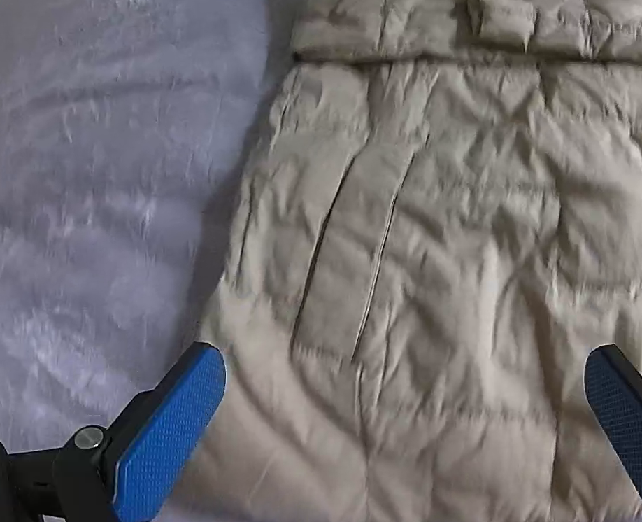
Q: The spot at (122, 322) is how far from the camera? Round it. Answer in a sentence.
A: The spot at (122, 322) appears at a camera distance of 30 cm.
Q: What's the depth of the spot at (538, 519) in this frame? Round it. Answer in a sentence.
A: The spot at (538, 519) lies at roughly 17 cm from the camera.
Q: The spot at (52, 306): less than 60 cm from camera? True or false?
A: true
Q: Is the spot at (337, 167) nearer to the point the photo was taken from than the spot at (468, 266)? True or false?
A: false
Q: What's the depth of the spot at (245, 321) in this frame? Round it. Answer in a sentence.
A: The distance between the camera and the spot at (245, 321) comes out to 23 cm.
